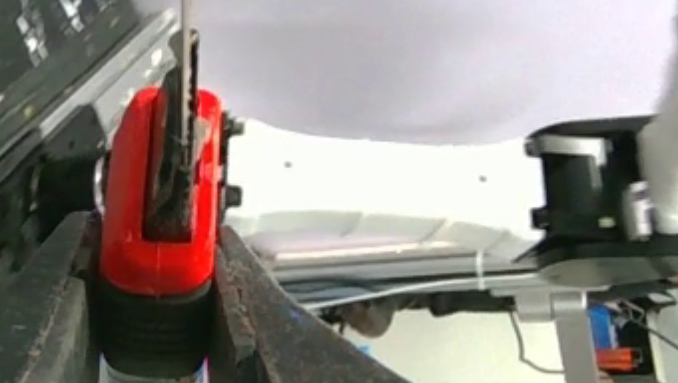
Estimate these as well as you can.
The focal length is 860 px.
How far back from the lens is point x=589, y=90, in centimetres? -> 78.9 cm
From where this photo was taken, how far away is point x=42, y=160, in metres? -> 0.574 m
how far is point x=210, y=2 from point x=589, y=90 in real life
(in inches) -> 13.4 in
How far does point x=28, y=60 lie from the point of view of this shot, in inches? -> 23.3 in
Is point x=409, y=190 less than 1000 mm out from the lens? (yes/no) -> yes
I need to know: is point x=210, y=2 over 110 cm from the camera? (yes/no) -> no
